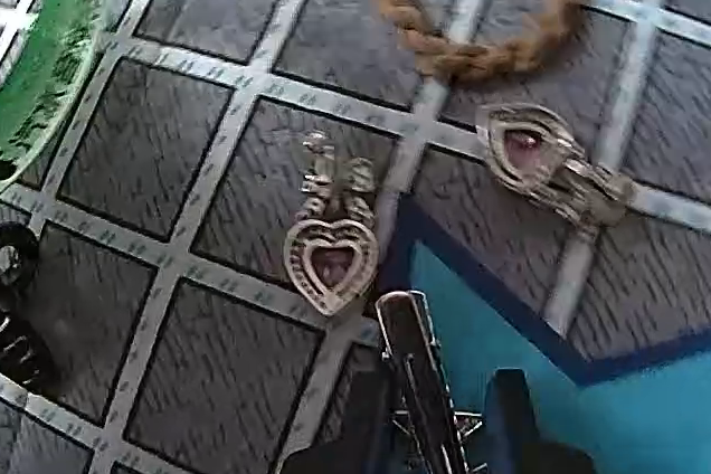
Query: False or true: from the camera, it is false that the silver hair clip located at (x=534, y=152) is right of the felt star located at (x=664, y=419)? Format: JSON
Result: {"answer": "true"}
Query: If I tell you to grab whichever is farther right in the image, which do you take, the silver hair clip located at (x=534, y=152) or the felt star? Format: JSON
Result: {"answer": "the felt star"}
